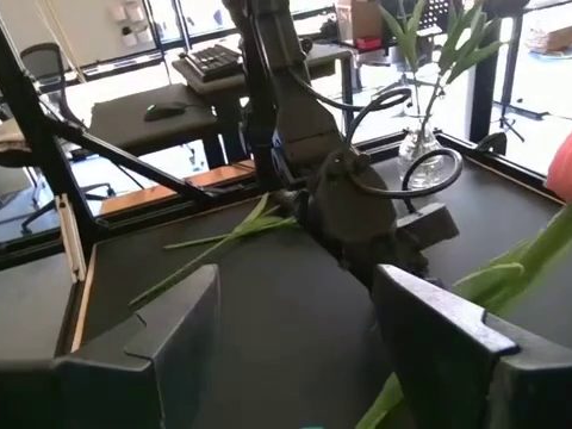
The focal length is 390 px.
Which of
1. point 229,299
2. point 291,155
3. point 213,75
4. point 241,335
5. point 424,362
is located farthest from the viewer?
point 213,75

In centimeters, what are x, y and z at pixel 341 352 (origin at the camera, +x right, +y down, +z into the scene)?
(5.9, 14.8, 42.1)

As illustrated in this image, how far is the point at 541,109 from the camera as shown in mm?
3220

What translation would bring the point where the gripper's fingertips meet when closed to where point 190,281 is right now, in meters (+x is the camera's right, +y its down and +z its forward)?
(-0.028, -0.003, -0.019)

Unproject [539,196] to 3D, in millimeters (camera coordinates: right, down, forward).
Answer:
(398, -29, 626)

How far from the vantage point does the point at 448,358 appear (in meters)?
0.07

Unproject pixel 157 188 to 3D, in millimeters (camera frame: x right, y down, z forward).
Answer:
(-289, -58, 859)

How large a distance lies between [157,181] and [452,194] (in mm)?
519

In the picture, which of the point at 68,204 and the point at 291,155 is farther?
the point at 68,204

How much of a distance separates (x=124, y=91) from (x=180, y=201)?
8.927 ft

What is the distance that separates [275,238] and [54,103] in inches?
105.64

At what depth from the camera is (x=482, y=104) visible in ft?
8.22

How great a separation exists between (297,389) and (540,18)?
5.19 m

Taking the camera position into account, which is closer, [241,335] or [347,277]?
[241,335]

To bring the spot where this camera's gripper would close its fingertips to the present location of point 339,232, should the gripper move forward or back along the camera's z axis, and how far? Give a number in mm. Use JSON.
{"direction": "forward", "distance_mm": 237}

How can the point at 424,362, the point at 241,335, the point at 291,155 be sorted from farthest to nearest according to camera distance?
the point at 241,335 → the point at 291,155 → the point at 424,362

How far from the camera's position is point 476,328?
71 mm

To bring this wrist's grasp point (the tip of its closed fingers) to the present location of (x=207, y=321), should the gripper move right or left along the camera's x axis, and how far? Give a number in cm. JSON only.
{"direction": "left", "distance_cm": 2.3}

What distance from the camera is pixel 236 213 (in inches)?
28.30

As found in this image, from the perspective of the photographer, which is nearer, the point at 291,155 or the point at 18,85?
the point at 291,155

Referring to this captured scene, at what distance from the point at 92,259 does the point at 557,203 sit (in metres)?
0.76

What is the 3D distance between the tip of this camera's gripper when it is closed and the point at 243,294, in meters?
0.43

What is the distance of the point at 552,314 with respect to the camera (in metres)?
0.43

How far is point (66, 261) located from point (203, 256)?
0.26 metres

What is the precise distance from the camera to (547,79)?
378.0 centimetres

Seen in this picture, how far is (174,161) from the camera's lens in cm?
123.4

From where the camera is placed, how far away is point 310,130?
1.307ft
